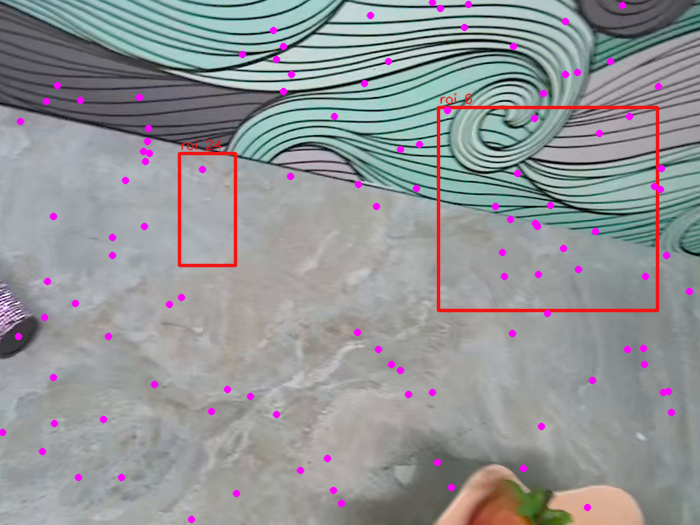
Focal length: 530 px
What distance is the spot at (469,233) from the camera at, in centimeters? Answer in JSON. {"result_cm": 62.7}
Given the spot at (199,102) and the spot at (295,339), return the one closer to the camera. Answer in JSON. {"result": "spot at (295,339)"}
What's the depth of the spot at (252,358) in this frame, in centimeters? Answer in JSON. {"result_cm": 41.3}
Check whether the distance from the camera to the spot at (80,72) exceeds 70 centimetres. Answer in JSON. {"result": false}
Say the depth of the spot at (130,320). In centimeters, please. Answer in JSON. {"result_cm": 38.7}
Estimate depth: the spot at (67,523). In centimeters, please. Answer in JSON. {"result_cm": 27.9}
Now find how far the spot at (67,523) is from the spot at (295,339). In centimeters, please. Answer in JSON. {"result_cm": 22.3}
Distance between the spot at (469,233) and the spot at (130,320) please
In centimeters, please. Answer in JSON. {"result_cm": 38.3}
